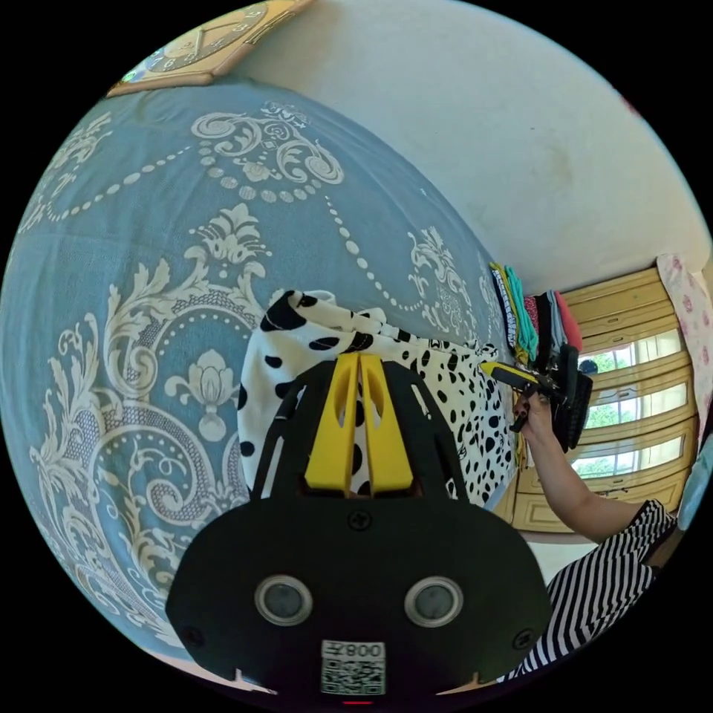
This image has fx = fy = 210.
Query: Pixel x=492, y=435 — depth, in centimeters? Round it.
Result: Maybe 45 centimeters.
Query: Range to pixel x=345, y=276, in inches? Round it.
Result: About 10 inches from the camera.
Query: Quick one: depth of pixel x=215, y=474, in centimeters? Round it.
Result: Estimated at 13 centimeters.
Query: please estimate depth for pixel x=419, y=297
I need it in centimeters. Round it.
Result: 36 centimeters, roughly.
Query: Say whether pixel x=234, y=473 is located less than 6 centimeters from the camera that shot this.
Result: No
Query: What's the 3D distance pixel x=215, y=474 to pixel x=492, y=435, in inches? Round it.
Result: 22 inches or so.
